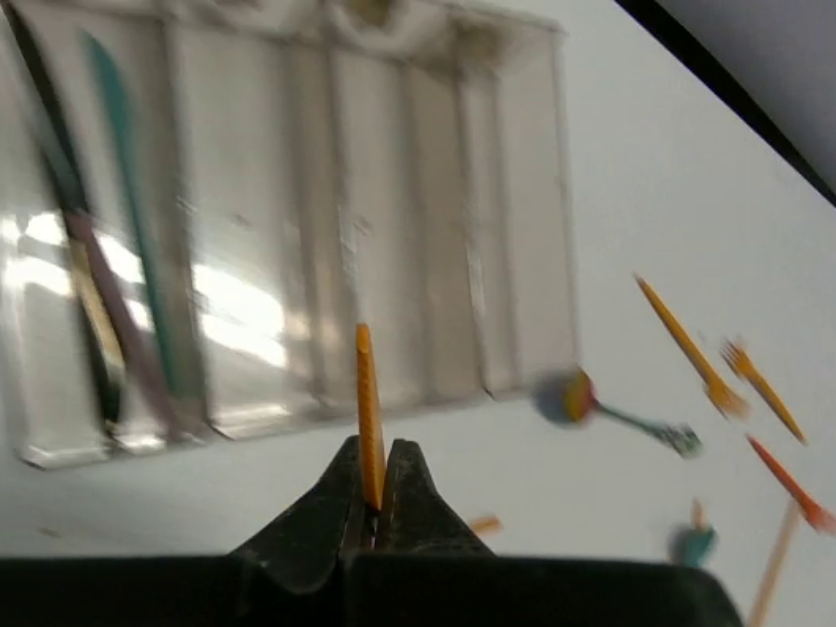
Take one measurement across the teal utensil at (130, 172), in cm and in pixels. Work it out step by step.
Real size ≈ 17.8 cm
Opposite edges: (101, 44), (180, 383)
Size in the image = sqrt((180 - 101)^2 + (383 - 44)^2) = 348 px
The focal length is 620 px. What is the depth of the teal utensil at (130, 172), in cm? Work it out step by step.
Depth = focal length * real size / size in the image = 620 * 17.8 / 348 = 31.7 cm
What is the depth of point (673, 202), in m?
0.535
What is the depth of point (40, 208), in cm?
30.2
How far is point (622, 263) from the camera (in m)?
0.507
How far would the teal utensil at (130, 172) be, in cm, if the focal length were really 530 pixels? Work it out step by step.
Depth = focal length * real size / size in the image = 530 * 17.8 / 348 = 27.1 cm
